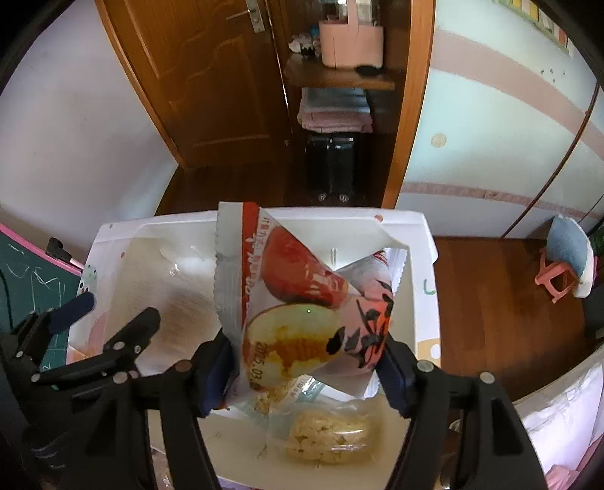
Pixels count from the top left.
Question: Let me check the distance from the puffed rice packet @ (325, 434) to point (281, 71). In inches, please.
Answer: 47.5 in

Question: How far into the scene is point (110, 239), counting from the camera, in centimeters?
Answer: 35.8 cm.

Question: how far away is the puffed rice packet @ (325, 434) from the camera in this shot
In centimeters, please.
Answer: Roughly 16.5 cm.

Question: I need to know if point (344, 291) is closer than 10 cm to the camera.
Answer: yes

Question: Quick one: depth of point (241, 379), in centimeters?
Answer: Looks like 8.3 cm.

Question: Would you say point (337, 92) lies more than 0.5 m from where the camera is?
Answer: yes

